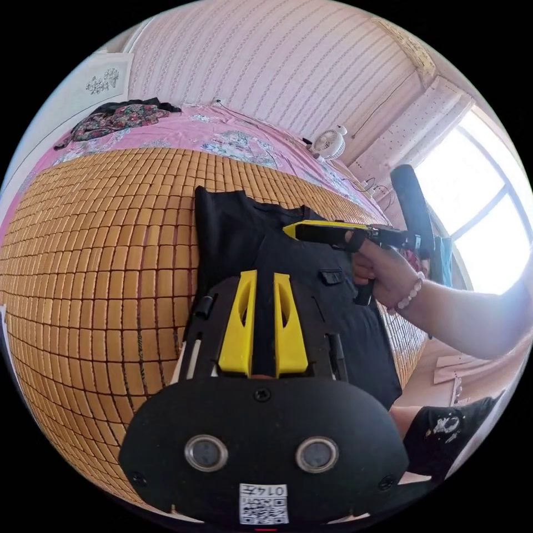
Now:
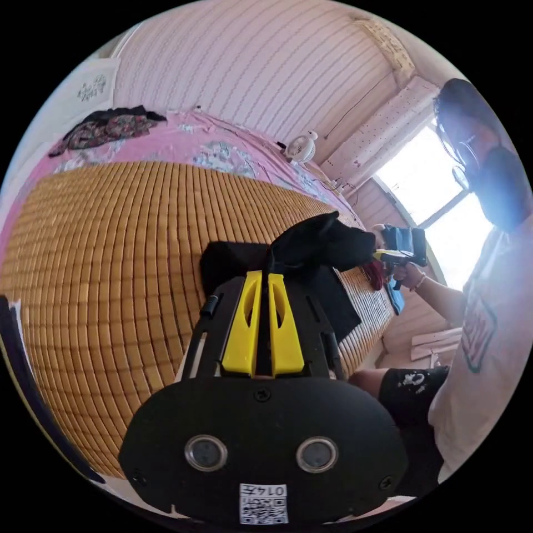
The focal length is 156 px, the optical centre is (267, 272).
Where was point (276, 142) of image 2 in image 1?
[302, 139]
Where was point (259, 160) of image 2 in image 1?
[282, 152]
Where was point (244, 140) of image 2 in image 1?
[265, 133]
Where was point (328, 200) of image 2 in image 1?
[359, 201]
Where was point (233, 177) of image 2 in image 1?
[250, 166]
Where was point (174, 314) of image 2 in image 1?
[138, 354]
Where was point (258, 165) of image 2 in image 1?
[281, 156]
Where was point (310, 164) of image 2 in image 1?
[338, 163]
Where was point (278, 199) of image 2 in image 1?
[306, 194]
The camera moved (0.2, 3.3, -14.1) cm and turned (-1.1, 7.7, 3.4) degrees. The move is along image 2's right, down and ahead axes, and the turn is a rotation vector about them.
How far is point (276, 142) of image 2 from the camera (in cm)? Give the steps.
Same point in image 1: (302, 139)
Lens distortion: too large to triangulate
Estimated depth ≈ 137.6 cm
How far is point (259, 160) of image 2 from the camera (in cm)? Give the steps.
Same point in image 1: (282, 152)
Lens distortion: too large to triangulate
Estimated depth ≈ 85.3 cm
